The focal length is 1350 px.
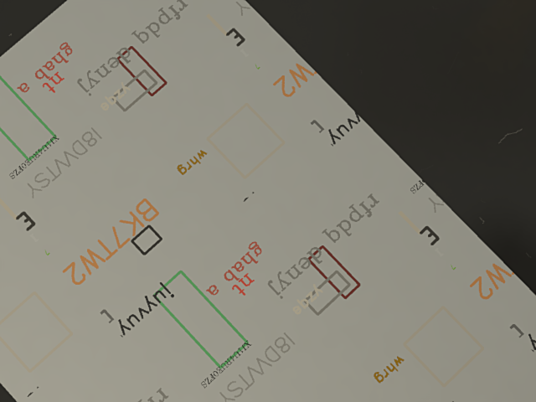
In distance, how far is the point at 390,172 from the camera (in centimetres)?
64.8

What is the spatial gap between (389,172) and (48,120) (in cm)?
16.6

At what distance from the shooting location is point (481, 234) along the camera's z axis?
2.108 ft

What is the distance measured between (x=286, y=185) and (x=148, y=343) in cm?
9.9

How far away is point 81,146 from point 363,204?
138 millimetres

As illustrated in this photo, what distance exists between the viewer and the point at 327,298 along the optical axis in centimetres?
63.4

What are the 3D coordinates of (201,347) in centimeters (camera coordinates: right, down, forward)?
(-3.1, 6.8, 62.8)

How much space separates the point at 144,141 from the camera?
0.65 meters

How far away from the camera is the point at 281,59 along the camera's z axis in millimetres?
660

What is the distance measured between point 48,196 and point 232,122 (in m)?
0.10

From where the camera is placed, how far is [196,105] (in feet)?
2.15

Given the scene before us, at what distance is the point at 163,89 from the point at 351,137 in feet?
0.31

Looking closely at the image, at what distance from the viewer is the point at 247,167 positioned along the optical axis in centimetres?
64.8

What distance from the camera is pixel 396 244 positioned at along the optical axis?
0.64 meters

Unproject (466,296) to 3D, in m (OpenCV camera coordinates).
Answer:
(0.093, 0.045, 0.635)

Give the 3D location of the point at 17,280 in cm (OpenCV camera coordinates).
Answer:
(-11.7, 3.7, 63.4)

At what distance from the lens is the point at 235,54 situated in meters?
0.66

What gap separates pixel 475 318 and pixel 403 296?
3.5cm
